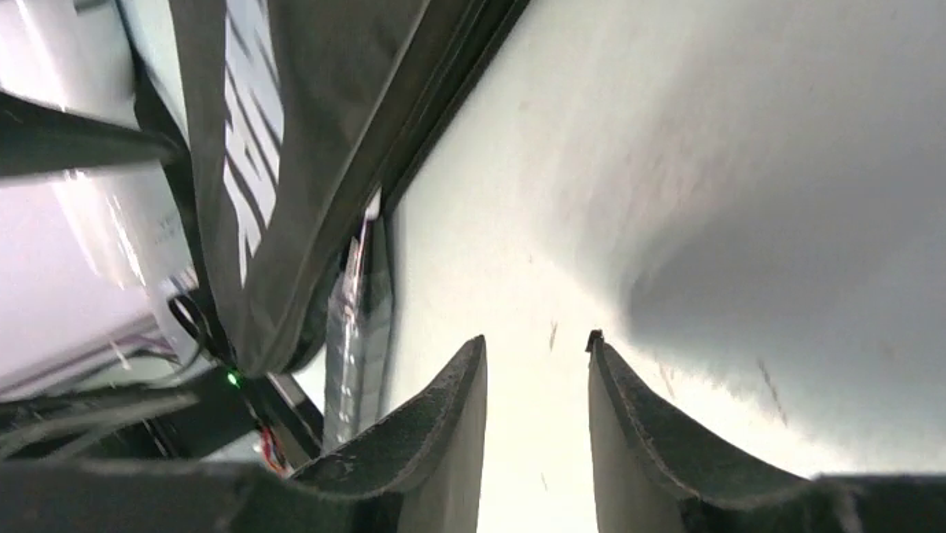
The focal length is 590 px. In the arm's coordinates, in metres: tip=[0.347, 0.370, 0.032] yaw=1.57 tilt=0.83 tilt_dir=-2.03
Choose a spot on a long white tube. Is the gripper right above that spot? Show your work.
Long white tube: pixel (48, 28)
Going straight down, the gripper lands at: (585, 322)
Error right in the picture ≈ -0.348 m
Error up in the picture ≈ 0.042 m
Picture right, in the arm's axes = (cos(yaw), sin(yaw)) = (cos(1.57), sin(1.57)) = (0.001, 1.000)
Picture up, in the arm's axes = (-sin(yaw), cos(yaw)) = (-1.000, 0.001)
Move = error right * picture right + error up * picture up = -0.348 * (0.001, 1.000) + 0.042 * (-1.000, 0.001) = (-0.042, -0.348) m
Target = tip + move = (0.347, 0.370) + (-0.042, -0.348) = (0.305, 0.022) m
Distance to move = sqrt((-0.042)^2 + (-0.348)^2) = 0.351 m
Lined up (within 0.02 m)? 0.351 >= 0.02, so no
